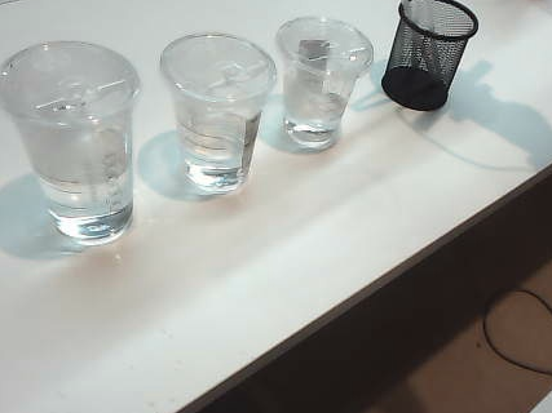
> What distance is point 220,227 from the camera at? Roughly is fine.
About 22 in
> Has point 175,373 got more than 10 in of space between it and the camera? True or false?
True
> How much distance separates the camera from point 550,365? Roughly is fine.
About 50 in
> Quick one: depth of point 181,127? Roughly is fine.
About 21 in
